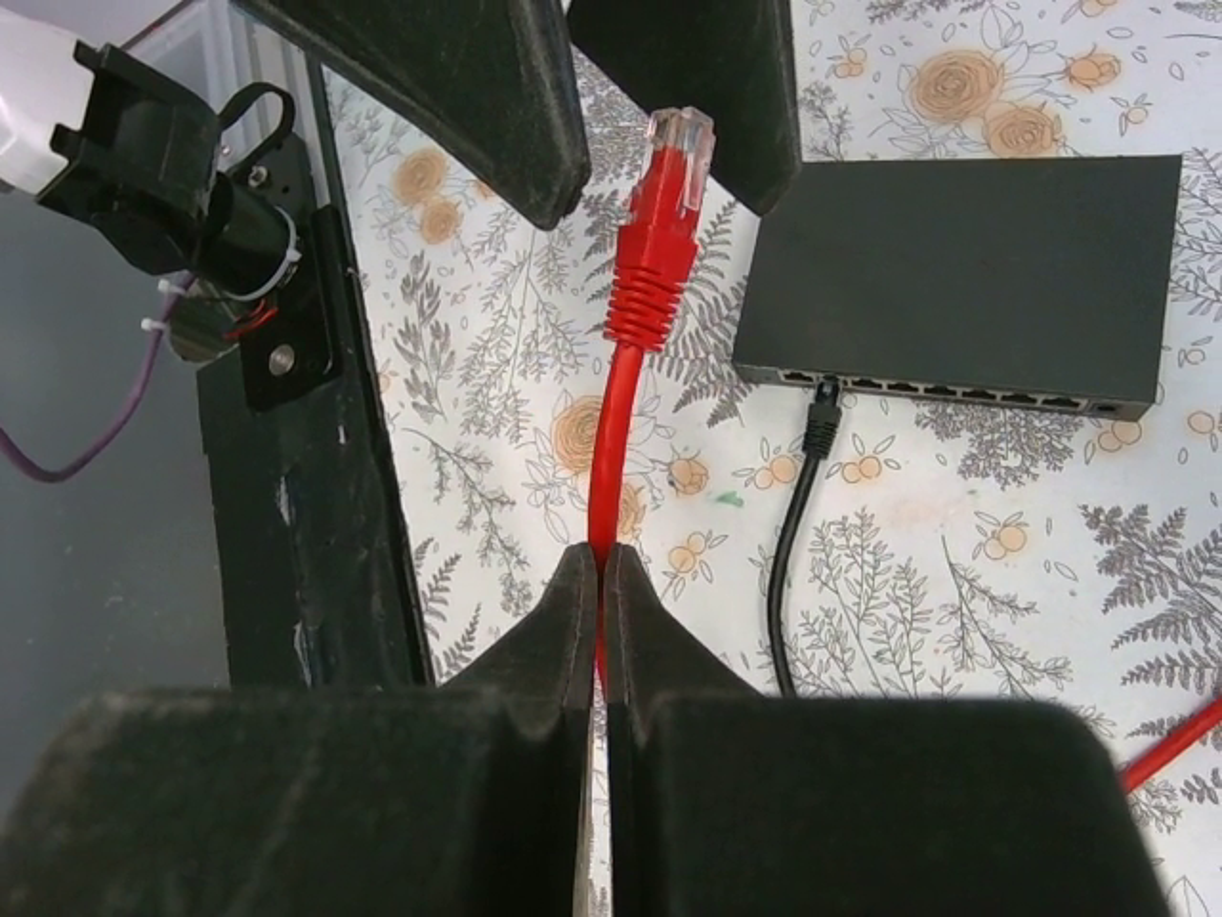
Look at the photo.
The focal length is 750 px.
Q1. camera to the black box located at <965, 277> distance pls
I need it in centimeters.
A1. 29.9

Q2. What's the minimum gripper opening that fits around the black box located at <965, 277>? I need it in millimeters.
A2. 101

